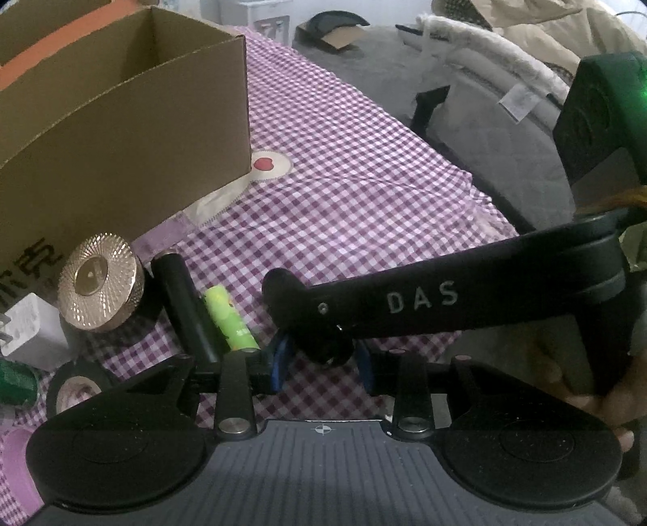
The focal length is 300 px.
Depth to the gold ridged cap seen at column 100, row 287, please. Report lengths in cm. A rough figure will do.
12
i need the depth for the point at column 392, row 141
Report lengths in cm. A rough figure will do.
25
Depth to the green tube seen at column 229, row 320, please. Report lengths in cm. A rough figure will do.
15
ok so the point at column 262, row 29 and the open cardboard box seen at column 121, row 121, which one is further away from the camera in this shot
point at column 262, row 29
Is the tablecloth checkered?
Yes, the tablecloth has a checkered pattern.
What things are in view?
In view are a cardboard box, a container with a gold ridged lid, a black cylinder, a bright green tube, a white object, a checkered cloth, a grey quilted item and a black gripper.
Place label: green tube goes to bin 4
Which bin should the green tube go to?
Bin 4
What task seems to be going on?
A hand-held gripper seems to be picking up or sorting small items on a table beside a cardboard box.
